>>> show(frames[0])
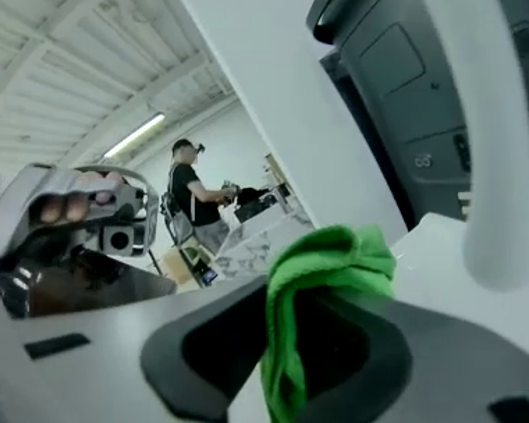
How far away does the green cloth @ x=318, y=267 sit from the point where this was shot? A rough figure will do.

It's roughly 89 mm from the lens.

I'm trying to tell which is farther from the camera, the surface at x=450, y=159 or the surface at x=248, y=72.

The surface at x=248, y=72, I'd say.

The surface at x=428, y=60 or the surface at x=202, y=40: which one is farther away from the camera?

The surface at x=202, y=40 is further away.

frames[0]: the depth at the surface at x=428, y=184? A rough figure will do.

That's 456 mm.

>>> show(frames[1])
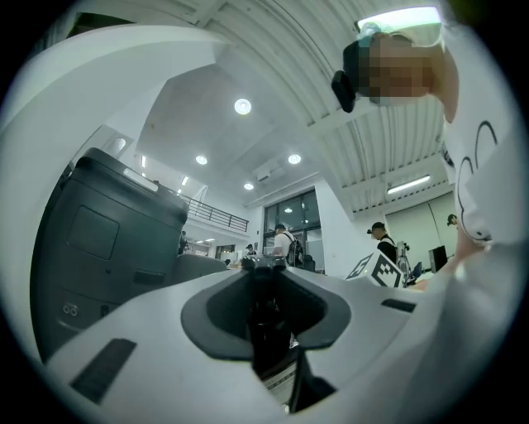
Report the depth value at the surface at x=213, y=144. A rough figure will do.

I'd estimate 4315 mm.

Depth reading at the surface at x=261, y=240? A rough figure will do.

I'd estimate 6351 mm.

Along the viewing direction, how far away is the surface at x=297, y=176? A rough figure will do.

Roughly 5532 mm from the viewpoint.

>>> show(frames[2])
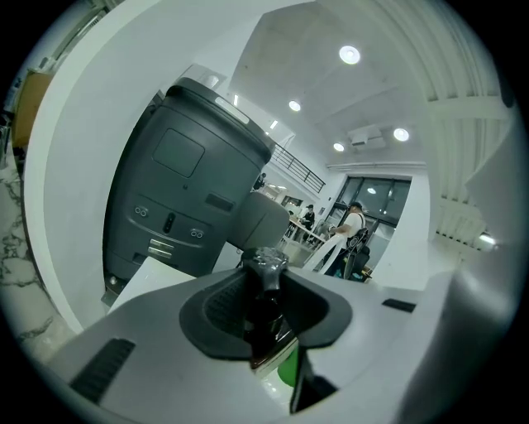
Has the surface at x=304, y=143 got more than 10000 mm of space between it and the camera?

No.

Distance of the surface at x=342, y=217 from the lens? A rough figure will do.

Around 4993 mm.

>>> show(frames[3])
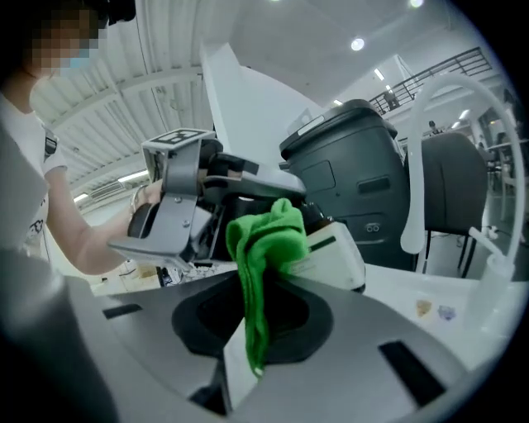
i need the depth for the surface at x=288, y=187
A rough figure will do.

120 mm.

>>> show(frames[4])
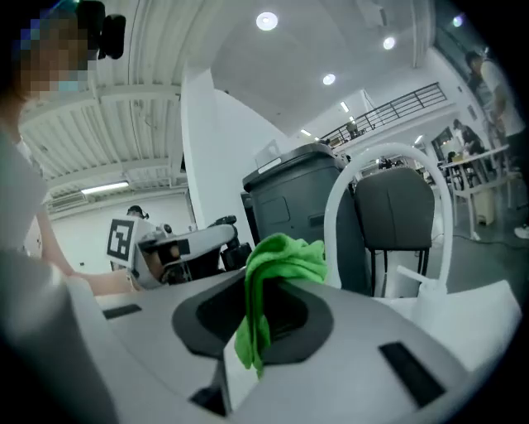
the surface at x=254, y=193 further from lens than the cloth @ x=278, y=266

Yes.

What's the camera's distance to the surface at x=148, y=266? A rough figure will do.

It's about 112 mm away.

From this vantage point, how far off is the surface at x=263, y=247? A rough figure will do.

Depth: 94 mm.

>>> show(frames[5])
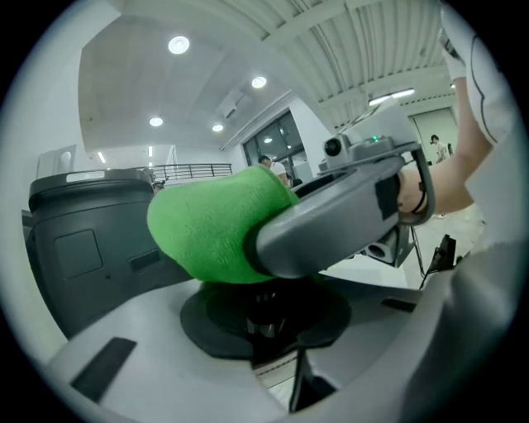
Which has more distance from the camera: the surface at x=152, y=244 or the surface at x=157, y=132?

The farther one is the surface at x=157, y=132.

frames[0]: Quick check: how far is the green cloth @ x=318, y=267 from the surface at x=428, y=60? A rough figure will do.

Roughly 453 mm in a straight line.

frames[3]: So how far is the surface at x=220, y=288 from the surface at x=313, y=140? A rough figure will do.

Somewhere around 617 mm.

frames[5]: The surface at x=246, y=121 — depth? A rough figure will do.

4986 mm.

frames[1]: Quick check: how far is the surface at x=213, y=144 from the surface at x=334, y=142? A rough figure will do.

approx 4250 mm

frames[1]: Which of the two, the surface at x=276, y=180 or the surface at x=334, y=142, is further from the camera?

I think the surface at x=276, y=180.

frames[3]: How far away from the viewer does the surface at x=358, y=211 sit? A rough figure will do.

I'd estimate 412 mm.

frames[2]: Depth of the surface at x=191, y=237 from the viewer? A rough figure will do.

About 464 mm from the camera.

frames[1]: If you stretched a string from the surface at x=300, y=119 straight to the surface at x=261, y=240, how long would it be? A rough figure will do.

That's roughly 5779 mm.

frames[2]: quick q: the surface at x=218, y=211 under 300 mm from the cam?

No.

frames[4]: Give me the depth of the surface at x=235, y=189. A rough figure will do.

Somewhere near 707 mm.

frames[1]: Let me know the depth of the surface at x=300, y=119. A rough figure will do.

Estimated at 1344 mm.

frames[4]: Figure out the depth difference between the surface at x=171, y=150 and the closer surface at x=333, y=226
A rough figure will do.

I'd say 1753 mm.

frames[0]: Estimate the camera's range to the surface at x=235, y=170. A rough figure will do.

It's 3656 mm away.

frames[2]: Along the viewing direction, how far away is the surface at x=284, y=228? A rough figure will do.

797 mm from the camera.

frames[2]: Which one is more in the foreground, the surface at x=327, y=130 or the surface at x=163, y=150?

I'd say the surface at x=163, y=150.

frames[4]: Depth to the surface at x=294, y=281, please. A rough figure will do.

81 mm, roughly.

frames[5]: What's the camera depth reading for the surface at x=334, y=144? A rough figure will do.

Roughly 114 mm from the viewpoint.

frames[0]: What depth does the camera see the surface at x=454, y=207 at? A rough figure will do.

The surface at x=454, y=207 sits about 406 mm away.

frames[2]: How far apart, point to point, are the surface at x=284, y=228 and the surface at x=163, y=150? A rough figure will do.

It's about 742 mm.

